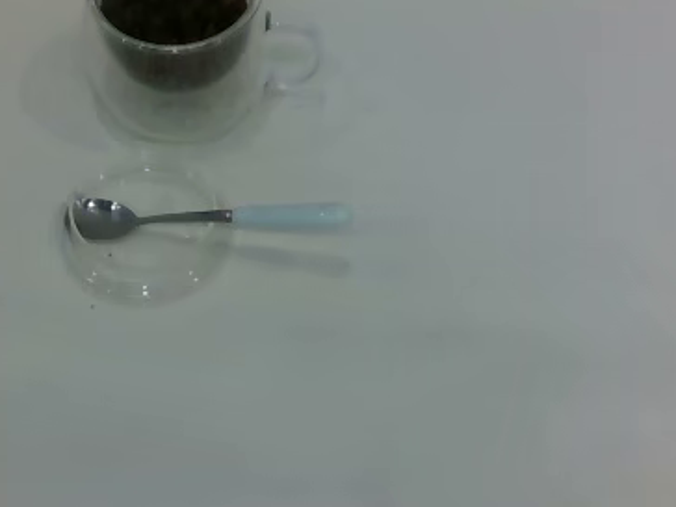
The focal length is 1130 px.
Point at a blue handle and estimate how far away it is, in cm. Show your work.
Location: (316, 216)
Edges: (232, 220), (351, 215)
Span in the image = √((351 - 232)² + (220 - 215)²) = 119 px
Real span ≈ 6.1 cm
Depth = focal length · real span / span in the image = 1130 · 6.1 / 119 = 57.9 cm
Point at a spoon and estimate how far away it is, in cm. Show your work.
Location: (103, 218)
Edges: (65, 217), (344, 225)
Span in the image = √((344 - 65)² + (225 - 217)²) = 279 px
Real span ≈ 14.2 cm
Depth = focal length · real span / span in the image = 1130 · 14.2 / 279 = 57.5 cm
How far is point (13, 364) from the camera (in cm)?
53.2
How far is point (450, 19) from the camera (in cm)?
65.1
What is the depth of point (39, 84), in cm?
62.1
